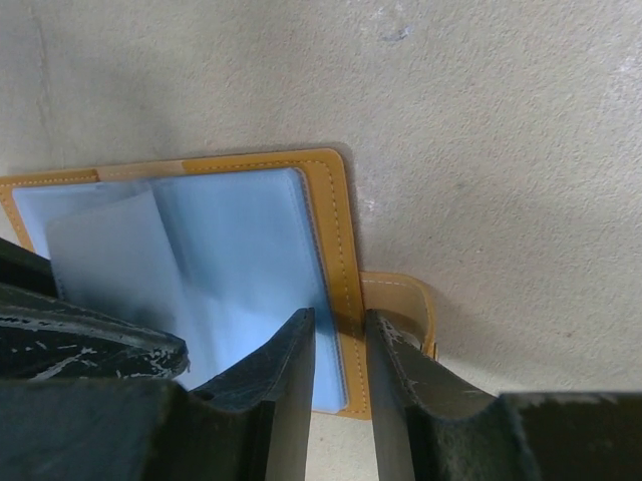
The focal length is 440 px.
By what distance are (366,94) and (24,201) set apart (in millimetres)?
157

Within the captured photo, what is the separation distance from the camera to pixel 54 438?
0.03 m

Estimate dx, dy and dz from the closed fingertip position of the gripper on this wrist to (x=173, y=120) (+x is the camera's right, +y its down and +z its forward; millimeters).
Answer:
(-58, -69, 5)

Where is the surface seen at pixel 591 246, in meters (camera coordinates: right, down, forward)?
(0.074, 0.001, 0.115)

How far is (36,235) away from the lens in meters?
0.20

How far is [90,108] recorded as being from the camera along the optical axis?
0.541ft

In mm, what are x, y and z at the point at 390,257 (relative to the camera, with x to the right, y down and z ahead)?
(23, 5, 140)

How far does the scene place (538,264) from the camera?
122 mm

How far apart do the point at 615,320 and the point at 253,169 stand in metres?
0.12

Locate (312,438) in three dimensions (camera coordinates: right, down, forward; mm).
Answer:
(-4, 86, 187)

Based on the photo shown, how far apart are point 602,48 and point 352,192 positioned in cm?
7.4

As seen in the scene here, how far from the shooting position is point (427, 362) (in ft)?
0.31

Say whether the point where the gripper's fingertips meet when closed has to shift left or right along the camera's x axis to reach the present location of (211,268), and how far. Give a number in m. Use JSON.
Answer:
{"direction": "left", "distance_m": 0.047}

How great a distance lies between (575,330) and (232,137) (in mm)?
123

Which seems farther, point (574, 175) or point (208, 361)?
point (208, 361)

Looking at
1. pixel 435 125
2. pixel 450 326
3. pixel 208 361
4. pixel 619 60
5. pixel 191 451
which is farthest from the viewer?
pixel 208 361

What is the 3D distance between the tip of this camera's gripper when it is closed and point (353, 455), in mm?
72

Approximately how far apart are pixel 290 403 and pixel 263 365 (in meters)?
0.02

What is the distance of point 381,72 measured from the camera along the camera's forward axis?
120mm

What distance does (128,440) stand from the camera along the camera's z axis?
0.102 feet

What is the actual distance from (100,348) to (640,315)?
15.0 cm

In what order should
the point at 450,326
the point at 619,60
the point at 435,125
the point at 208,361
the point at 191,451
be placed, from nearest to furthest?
the point at 191,451 < the point at 619,60 < the point at 435,125 < the point at 450,326 < the point at 208,361

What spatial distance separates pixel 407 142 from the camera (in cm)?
12.4

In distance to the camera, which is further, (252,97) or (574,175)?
(252,97)

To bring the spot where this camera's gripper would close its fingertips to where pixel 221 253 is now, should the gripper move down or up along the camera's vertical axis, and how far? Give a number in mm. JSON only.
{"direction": "up", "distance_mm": 24}

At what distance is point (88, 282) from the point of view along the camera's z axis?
135 mm

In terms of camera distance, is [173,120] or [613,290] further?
[173,120]
